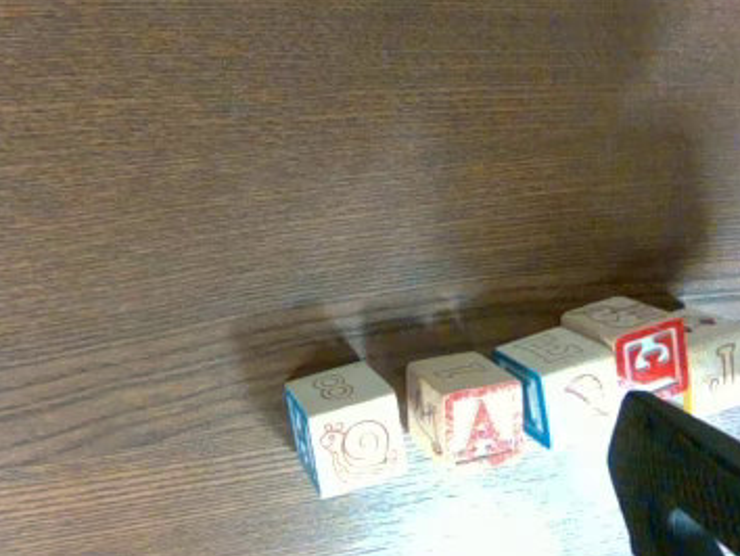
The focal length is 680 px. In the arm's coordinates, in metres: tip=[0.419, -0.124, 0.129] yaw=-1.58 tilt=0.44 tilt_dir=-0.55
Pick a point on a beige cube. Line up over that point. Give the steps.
Beige cube: at (339, 400)
Where the gripper would land: (183, 260)
Gap right in the picture ≈ 0.048 m
Gap up in the picture ≈ -0.044 m
Picture right, in the arm's axes = (cos(yaw), sin(yaw)) = (cos(-1.58), sin(-1.58)) = (-0.009, -1.000)
Picture up, in the arm's axes = (-sin(yaw), cos(yaw)) = (1.000, -0.009)
Move = gap right * picture right + gap up * picture up = 0.048 * (-0.009, -1.000) + (-0.044) * (1.000, -0.009) = (-0.044, -0.048) m
New position = tip + move = (0.419, -0.124) + (-0.044, -0.048) = (0.375, -0.172) m
Length of the move = sqrt((-0.044)^2 + (-0.048)^2) = 0.065 m
Lined up already (within 0.02 m)? 0.065 >= 0.02, so no
